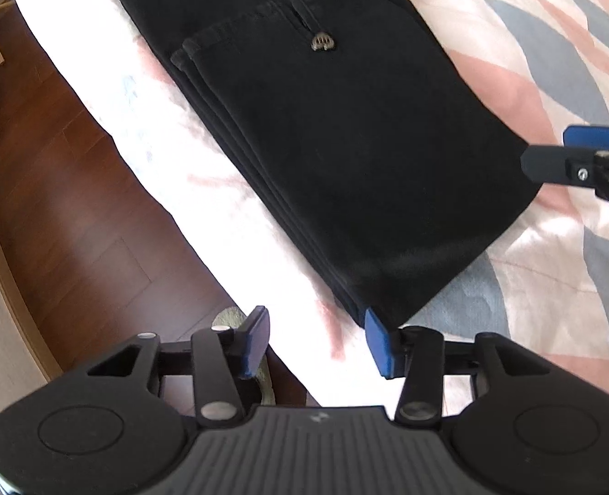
- Which object, point (x=175, y=56) or the wooden floor seen at (x=52, y=191), has more distance to the camera?
(1) the wooden floor seen at (x=52, y=191)
(2) point (x=175, y=56)
- 1
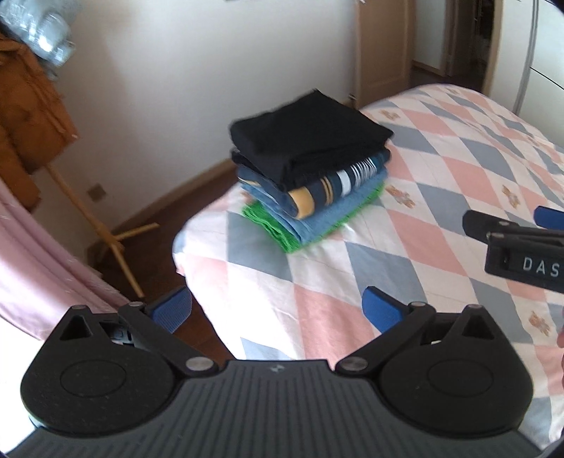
- Which object, the bed seen at (x=440, y=197) or the folded black garment seen at (x=310, y=140), has more distance to the camera?
(1) the bed
(2) the folded black garment
- 1
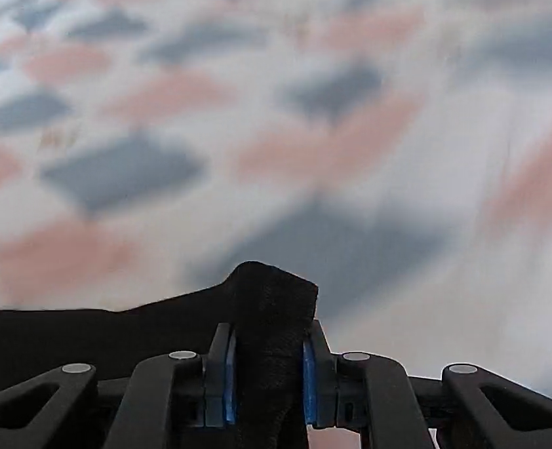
- Which object, the black garment seen at (x=272, y=305) or point (x=168, y=191), has more distance to the camera?
(1) the black garment seen at (x=272, y=305)
(2) point (x=168, y=191)
- 2
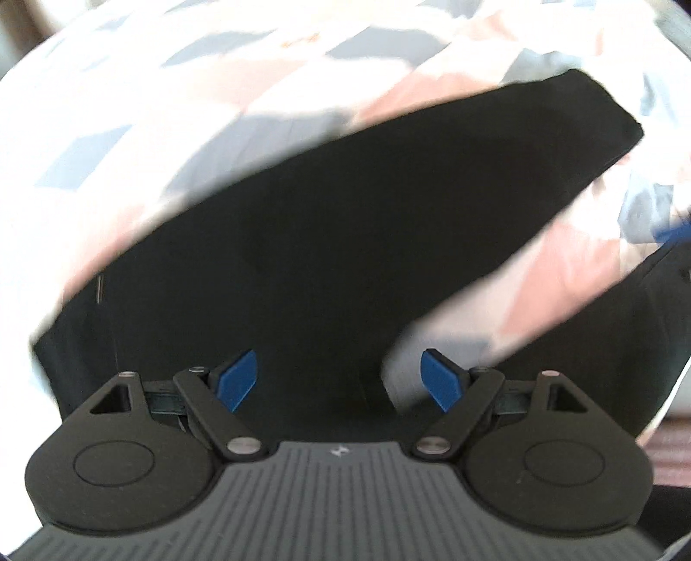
- Which object, the checked quilt seen at (x=129, y=108) or point (x=374, y=184), has more distance to the camera?
(1) point (x=374, y=184)
(2) the checked quilt seen at (x=129, y=108)
- 2
